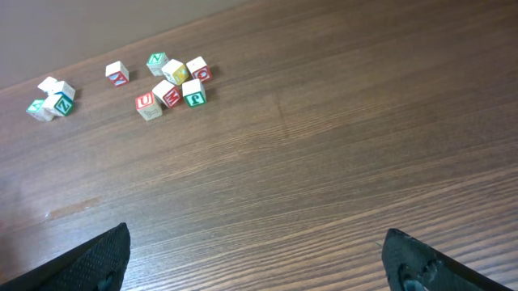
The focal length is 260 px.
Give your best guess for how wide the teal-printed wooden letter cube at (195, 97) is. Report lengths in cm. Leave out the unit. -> 3.4
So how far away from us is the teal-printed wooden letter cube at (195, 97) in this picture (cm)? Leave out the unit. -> 42.5
